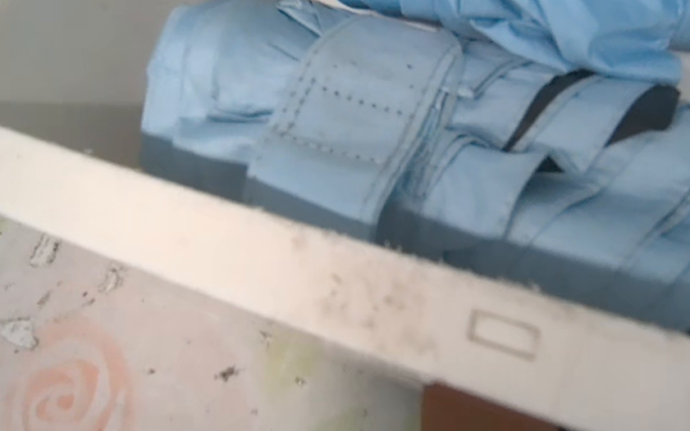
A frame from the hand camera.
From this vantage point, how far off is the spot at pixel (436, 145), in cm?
Around 11.2 centimeters.
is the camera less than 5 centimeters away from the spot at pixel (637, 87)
no
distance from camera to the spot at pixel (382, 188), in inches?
I'd say 4.2 inches.
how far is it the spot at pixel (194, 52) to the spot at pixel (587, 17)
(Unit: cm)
I get 8.7 centimeters.
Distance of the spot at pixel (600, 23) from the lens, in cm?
I'd say 11.5 centimeters.
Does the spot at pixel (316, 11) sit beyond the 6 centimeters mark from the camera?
yes
